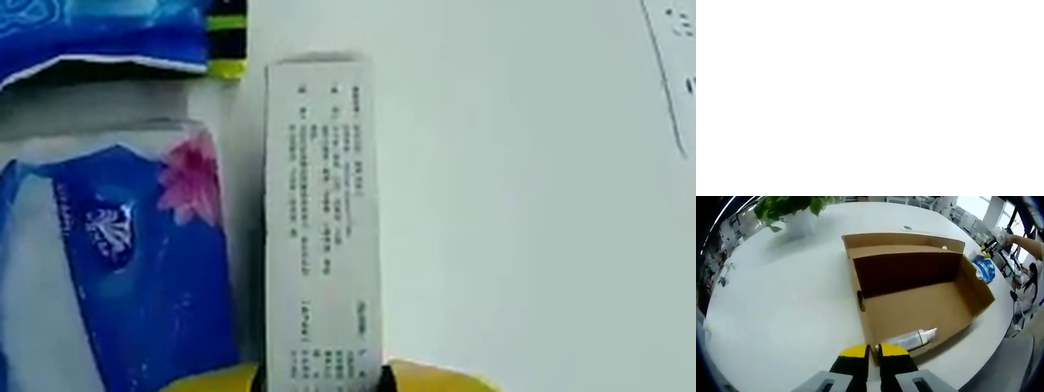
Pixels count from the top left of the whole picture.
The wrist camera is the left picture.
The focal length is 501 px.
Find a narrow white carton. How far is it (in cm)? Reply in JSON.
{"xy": [323, 276], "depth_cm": 11.7}
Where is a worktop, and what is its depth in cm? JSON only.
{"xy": [514, 181], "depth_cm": 19.7}
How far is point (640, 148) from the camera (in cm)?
21.3
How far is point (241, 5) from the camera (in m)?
0.193
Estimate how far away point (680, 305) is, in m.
0.196
